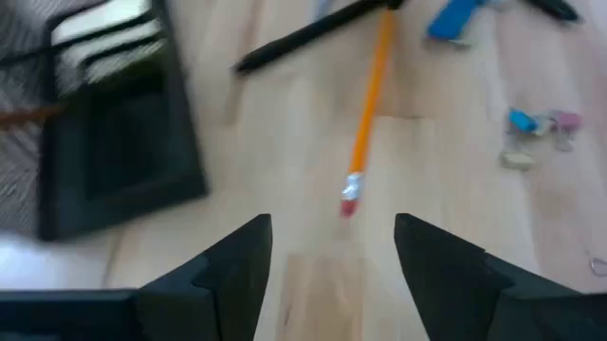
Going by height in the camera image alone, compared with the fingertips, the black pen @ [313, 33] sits higher.
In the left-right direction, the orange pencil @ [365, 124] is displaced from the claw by 2.8cm right.
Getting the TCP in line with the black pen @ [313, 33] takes 0.5cm left and 7.6cm up.
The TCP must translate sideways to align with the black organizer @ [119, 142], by 13.8cm left.
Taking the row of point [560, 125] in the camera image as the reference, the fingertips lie below it.
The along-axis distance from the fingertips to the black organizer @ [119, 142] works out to 10.5cm.
